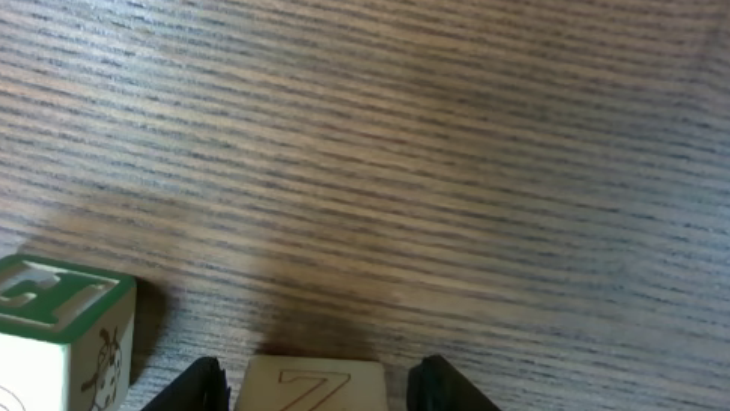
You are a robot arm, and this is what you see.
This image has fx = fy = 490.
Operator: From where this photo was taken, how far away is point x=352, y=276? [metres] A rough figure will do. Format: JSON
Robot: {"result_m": 0.11}
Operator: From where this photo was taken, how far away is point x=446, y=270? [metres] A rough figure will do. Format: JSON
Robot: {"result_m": 0.11}
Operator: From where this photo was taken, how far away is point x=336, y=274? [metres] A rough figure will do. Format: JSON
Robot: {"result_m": 0.11}
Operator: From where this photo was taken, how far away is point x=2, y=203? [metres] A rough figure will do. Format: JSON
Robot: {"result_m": 0.10}
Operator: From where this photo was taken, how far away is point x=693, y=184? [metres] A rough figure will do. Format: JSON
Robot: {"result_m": 0.10}
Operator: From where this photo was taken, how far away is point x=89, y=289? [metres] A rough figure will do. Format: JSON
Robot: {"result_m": 0.09}
